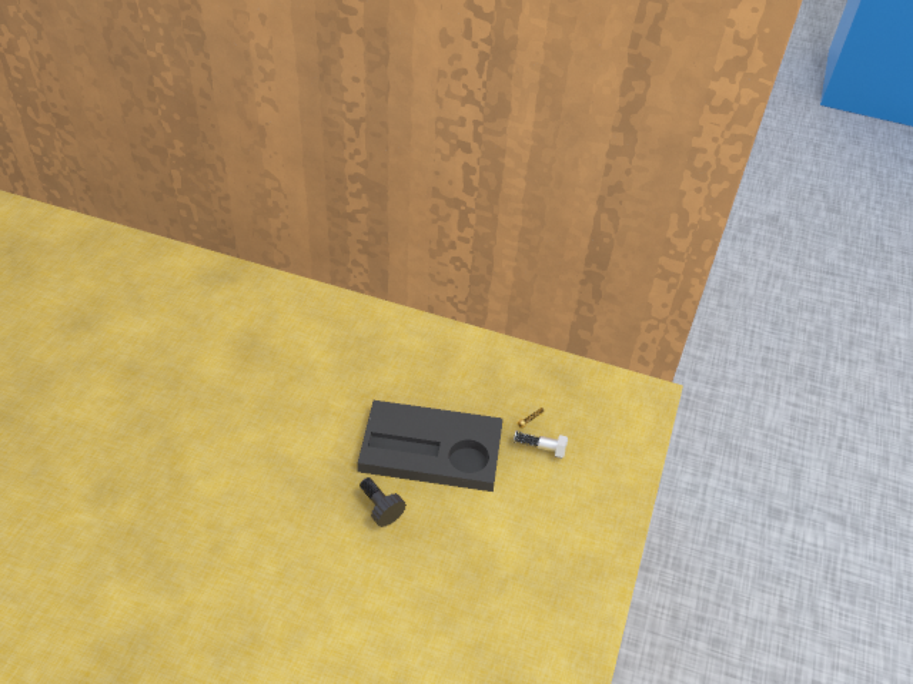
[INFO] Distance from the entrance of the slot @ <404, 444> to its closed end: 0.6 centimeters
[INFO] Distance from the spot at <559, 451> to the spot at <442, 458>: 10.2 centimeters
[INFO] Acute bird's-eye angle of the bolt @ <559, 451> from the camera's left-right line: 14°
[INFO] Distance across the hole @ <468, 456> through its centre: 3.5 centimeters
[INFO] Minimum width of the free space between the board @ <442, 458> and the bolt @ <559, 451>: 1.2 centimeters
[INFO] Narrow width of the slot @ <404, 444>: 1.6 centimeters
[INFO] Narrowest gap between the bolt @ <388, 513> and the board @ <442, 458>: 1.4 centimeters
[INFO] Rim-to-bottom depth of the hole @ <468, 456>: 1.2 centimeters
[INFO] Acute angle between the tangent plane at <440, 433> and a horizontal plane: 1°
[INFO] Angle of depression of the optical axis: 48°
